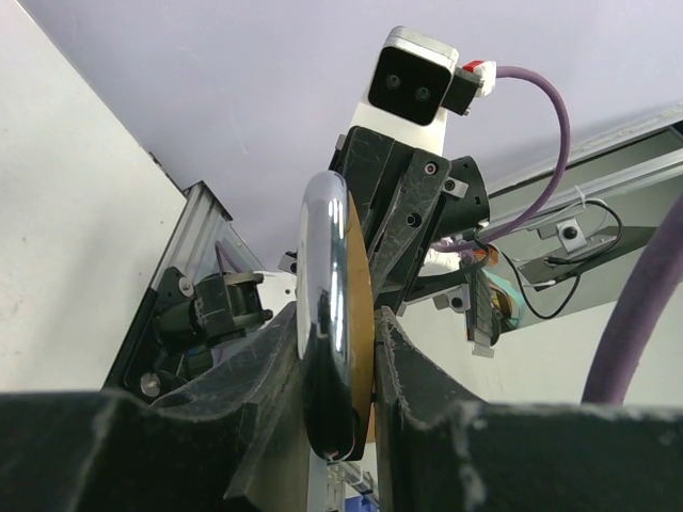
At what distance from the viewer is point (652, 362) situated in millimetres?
2292

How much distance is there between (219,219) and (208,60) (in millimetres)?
273

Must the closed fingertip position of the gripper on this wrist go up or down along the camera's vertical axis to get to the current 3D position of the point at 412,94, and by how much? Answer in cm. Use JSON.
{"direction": "up", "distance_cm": 11.0}

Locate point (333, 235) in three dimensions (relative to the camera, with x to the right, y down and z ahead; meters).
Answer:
(-0.002, -0.005, 0.101)

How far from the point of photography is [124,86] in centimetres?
70.6

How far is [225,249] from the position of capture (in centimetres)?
83.0

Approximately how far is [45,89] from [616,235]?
2.793 ft

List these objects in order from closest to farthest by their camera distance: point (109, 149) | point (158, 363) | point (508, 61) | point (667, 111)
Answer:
point (158, 363) < point (109, 149) < point (508, 61) < point (667, 111)

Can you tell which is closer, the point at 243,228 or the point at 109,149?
the point at 109,149

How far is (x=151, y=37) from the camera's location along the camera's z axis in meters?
0.663

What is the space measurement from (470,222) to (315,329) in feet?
0.885

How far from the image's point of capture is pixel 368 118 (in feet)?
0.896

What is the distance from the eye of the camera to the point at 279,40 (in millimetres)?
672

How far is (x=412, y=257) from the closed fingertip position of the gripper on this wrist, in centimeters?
12.0

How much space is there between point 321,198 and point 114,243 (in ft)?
1.838

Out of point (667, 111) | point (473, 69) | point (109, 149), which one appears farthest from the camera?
point (667, 111)

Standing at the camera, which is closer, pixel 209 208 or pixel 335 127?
pixel 335 127

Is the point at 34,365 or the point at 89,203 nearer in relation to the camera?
the point at 34,365

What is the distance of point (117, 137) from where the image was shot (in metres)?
0.666

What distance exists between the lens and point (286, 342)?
106mm

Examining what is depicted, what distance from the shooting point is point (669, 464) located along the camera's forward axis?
30 millimetres

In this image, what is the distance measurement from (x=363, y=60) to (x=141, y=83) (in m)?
0.336

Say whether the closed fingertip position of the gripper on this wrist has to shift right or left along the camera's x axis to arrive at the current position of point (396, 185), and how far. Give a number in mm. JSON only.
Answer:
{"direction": "right", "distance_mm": 29}

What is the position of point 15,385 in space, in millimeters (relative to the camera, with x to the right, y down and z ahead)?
(-293, 117, 421)

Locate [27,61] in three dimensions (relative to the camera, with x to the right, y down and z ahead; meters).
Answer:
(-0.375, -0.232, 0.561)

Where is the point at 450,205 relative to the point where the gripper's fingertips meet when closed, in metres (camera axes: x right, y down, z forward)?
(0.079, -0.055, 0.183)

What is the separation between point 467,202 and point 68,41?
0.630m
